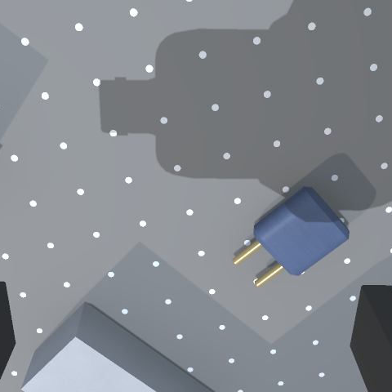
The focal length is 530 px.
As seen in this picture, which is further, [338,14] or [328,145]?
[328,145]

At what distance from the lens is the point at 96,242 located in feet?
0.929

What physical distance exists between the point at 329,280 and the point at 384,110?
0.099 meters

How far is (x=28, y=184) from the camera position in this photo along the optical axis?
10.56 inches

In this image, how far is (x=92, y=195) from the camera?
272mm

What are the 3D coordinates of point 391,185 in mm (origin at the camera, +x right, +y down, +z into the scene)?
(102, -5, 275)

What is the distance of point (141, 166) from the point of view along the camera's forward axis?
0.874 feet

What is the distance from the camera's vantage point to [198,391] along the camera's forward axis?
0.318 m

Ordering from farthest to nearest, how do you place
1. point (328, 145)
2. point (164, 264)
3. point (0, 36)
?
point (164, 264) → point (328, 145) → point (0, 36)

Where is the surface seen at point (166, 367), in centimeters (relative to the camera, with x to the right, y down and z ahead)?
(-1.7, 10.1, 31.1)

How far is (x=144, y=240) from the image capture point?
284 mm

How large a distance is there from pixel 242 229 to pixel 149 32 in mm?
112

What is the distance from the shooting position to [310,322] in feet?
1.014

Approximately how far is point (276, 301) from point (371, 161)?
0.096m

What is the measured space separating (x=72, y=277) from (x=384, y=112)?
0.608 feet

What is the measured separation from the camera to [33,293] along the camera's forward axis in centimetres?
29.5

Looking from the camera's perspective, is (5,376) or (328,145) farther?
(5,376)
